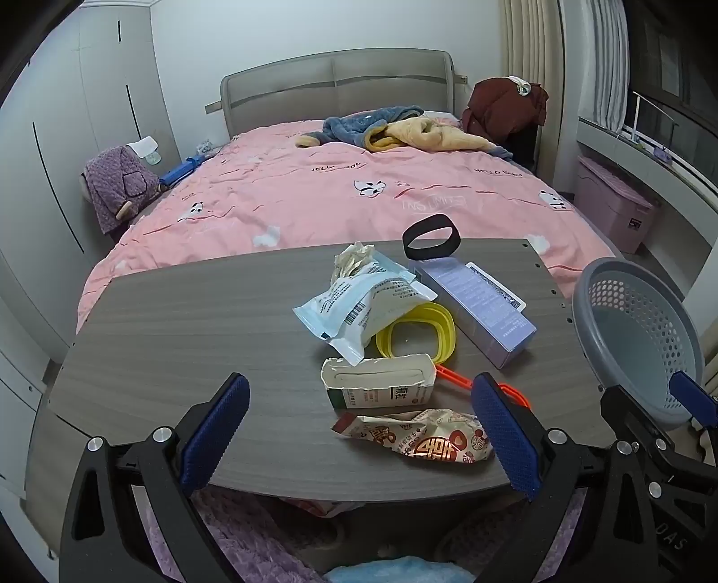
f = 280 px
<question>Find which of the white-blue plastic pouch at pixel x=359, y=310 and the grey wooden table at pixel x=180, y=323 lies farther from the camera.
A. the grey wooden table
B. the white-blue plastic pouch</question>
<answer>A</answer>
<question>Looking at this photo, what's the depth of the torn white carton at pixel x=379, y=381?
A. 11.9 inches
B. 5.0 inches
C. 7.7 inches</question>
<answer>C</answer>
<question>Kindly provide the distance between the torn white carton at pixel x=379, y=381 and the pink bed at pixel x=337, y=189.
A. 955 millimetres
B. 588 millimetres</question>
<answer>B</answer>
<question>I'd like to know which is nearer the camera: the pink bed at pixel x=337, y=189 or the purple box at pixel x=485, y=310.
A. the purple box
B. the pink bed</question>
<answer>A</answer>
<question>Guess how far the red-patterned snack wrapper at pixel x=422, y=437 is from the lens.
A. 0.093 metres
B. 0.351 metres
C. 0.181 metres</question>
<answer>C</answer>
